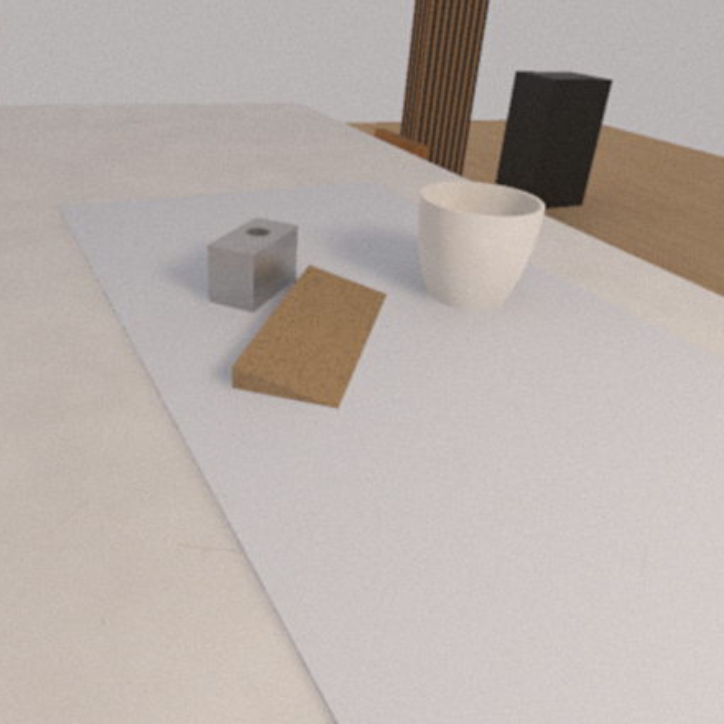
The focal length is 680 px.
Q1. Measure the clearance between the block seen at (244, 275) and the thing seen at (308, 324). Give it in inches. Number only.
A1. 0.4

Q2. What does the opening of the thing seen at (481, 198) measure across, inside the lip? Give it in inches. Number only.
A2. 3.1

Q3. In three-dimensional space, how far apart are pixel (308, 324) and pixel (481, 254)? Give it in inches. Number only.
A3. 4.8

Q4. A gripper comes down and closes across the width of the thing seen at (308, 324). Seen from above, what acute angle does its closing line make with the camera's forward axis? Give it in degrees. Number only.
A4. 79

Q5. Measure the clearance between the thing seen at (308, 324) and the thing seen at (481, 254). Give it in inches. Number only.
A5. 1.1

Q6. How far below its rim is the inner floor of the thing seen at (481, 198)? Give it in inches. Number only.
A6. 2.6

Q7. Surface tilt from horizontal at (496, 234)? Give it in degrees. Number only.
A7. 87

